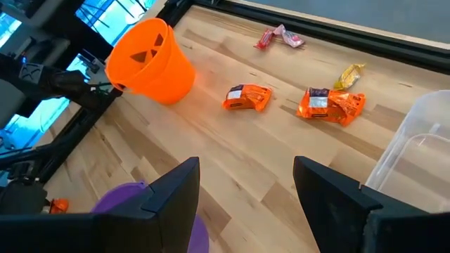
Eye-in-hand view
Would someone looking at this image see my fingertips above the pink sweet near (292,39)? no
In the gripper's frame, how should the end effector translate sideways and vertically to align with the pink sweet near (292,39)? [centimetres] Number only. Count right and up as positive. [9.9, 5.9]
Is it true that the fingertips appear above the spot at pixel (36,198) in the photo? yes
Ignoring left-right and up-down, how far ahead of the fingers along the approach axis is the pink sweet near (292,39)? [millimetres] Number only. 337
